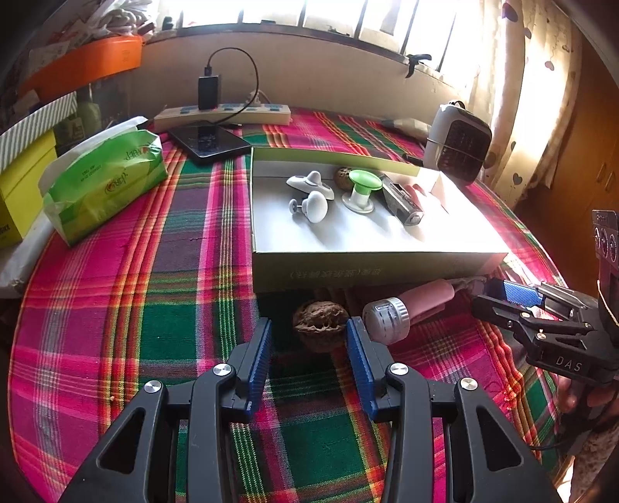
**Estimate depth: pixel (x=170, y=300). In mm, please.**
~132 mm

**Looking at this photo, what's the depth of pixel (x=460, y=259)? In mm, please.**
~163 mm

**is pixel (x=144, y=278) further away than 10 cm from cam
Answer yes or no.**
yes

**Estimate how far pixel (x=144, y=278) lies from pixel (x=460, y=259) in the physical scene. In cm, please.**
~23.7 cm

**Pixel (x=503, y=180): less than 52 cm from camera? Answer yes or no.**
no

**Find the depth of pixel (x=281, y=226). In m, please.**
~0.190 m

